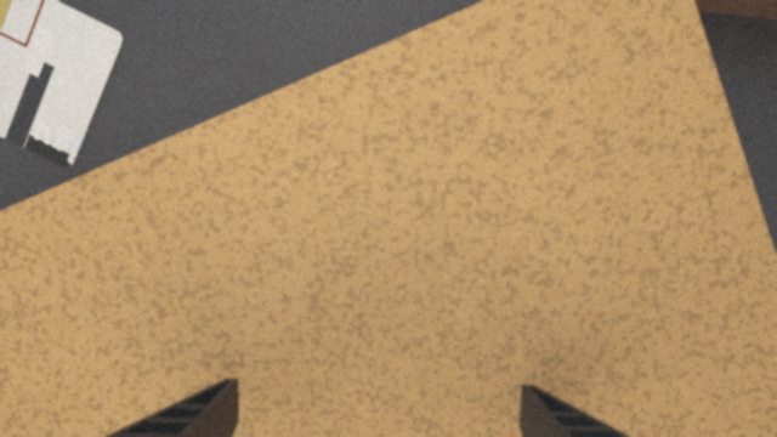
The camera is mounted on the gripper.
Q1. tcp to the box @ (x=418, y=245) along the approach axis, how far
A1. ~6 mm

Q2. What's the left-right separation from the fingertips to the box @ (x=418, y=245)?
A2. Right by 10 mm

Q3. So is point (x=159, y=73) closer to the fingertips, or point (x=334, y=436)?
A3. Point (x=334, y=436)

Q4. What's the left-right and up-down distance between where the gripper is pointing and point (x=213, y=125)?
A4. Left by 42 mm, up by 70 mm

